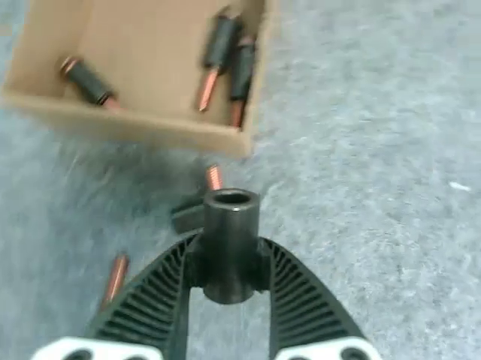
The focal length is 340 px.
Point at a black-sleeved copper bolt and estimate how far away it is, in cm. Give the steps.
Pixel: (221, 44)
Endpoints: (205, 55), (228, 63)
Size in pixels = sqrt((228 - 205)^2 + (63 - 55)^2) = 24 px
Physical size: about 1.6 cm
Distance from the camera = focal length * physical size / size in pixels = 340 * 1.6 / 24 = 22.7 cm
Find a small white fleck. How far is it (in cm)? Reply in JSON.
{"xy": [455, 185], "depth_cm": 21.3}
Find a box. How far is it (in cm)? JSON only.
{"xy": [144, 45], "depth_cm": 25.8}
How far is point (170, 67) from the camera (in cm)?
25.2
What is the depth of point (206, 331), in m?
0.213
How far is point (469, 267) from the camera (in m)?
0.203
